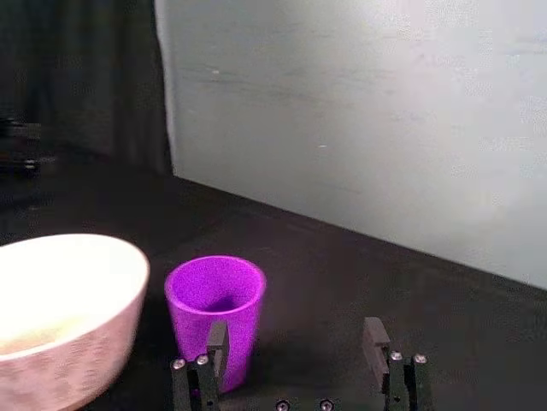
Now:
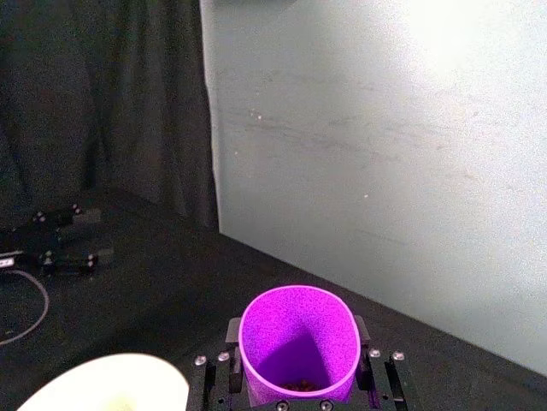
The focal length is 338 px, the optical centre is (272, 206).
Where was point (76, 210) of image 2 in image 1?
[12, 122]
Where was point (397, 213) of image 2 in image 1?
[351, 161]
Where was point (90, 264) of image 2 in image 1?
[29, 167]
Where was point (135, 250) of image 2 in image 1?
[83, 187]
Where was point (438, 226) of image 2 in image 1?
[389, 171]
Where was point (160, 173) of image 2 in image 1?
[110, 130]
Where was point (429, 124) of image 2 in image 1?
[380, 69]
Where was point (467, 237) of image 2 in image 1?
[416, 179]
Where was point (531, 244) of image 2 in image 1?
[471, 181]
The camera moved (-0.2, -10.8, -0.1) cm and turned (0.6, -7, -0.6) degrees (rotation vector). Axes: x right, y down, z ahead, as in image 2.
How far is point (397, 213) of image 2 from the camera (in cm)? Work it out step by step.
Match in image 1: (351, 161)
Lens distortion: small
Without the rotation = (351, 161) rotated by (-0.6, 7, 0.6) degrees = (396, 164)
Shift in y = 164 - 213 = -49 px
Pixels from centre = 164 - 206 = -42 px
Depth = (focal length * move down - pixels from centre * move ahead) / shift = (338 * (-10.8) - (-42) * (-0.1)) / (-49) = (-3650.4 - 4.2) / (-49) = -3654.6 / (-49) = 74.6 cm
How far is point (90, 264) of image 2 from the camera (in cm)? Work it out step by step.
Match in image 1: (29, 167)
Lens distortion: small
Without the rotation = (29, 167) rotated by (-0.6, 7, 0.6) degrees = (87, 171)
Shift in y = 171 - 264 = -93 px
Pixels from centre = 171 - 206 = -35 px
Depth = (focal length * move down - pixels from centre * move ahead) / shift = (338 * (-10.8) - (-35) * (-0.1)) / (-93) = (-3650.4 - 3.5) / (-93) = -3653.9 / (-93) = 39.3 cm
